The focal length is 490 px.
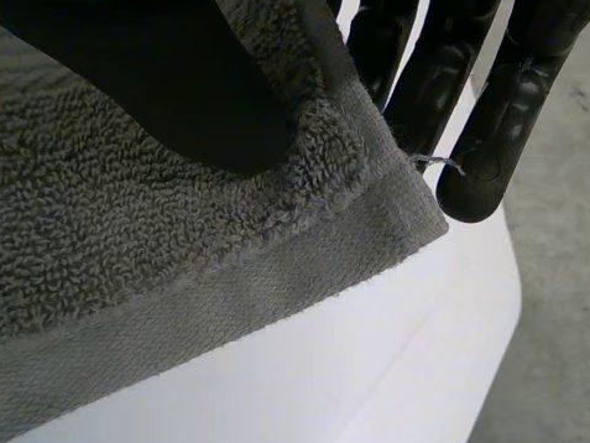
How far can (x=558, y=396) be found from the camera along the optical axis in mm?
635

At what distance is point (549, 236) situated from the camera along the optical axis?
57.3 cm

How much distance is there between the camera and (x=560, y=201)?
0.552m

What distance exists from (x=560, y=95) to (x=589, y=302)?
0.251 m

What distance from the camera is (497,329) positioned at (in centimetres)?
52.1

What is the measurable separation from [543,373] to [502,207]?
9.31 inches

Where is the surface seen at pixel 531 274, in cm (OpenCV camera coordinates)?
(29.9, 6.7, 60.2)

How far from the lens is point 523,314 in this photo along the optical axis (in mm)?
624

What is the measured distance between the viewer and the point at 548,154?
54.3cm

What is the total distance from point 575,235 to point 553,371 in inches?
7.71

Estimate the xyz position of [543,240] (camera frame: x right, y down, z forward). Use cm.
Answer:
(30.4, 2.3, 58.0)

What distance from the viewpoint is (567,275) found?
57.7 centimetres

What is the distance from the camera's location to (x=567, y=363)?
2.012ft

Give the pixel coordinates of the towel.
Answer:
[78, 236]
